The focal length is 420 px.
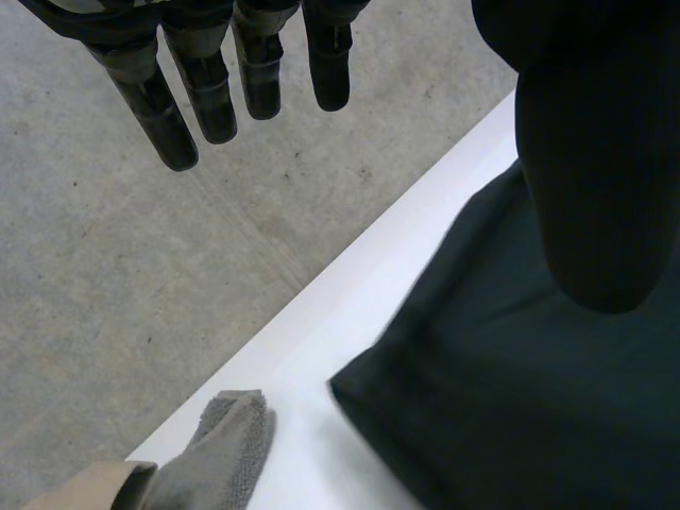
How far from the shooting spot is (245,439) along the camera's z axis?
321mm

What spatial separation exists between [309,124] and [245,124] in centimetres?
10.3

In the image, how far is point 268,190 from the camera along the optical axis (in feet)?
2.11

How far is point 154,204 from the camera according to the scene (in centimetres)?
57.9

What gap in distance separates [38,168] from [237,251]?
271 millimetres

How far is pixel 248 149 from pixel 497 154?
359 mm

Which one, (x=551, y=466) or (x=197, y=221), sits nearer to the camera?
(x=551, y=466)

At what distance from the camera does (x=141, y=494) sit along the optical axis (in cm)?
25.5

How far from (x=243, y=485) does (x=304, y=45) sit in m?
0.62

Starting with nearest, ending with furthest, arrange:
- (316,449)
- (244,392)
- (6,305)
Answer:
1. (316,449)
2. (244,392)
3. (6,305)

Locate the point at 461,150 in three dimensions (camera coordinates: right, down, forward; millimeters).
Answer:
(206, -185, 710)

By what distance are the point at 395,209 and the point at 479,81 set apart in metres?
0.35

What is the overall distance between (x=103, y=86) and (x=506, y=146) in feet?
1.79

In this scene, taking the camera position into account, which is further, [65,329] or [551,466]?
[65,329]

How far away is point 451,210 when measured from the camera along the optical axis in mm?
496

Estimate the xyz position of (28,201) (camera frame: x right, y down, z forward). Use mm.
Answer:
(-394, -72, 520)

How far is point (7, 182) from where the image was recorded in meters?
0.51

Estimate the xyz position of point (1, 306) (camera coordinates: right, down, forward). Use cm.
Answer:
(-41.9, 5.9, 51.0)

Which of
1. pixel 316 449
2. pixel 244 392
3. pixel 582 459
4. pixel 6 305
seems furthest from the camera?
pixel 6 305

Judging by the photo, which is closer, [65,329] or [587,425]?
[587,425]

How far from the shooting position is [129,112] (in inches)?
22.26

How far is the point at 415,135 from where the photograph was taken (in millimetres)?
749

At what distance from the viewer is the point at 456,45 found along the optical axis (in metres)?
0.78
